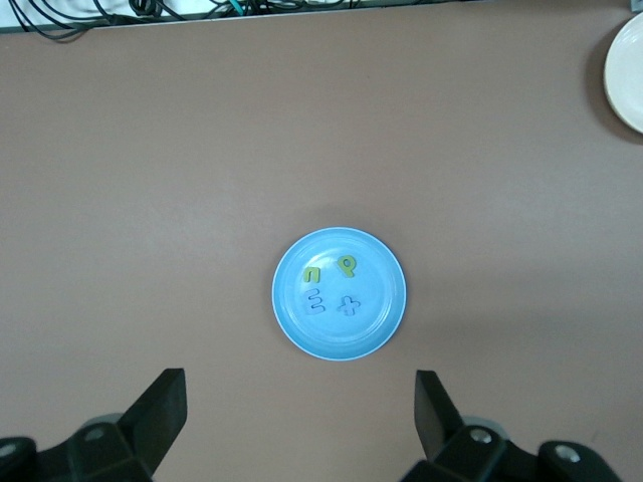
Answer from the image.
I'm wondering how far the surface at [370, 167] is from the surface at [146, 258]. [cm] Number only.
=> 38.0
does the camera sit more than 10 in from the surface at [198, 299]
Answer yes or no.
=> yes
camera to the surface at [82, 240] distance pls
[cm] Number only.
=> 61.5
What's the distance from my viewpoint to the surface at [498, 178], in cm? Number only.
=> 60.2
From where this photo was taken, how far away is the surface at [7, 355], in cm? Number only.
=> 61.5
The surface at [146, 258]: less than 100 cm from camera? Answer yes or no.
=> yes
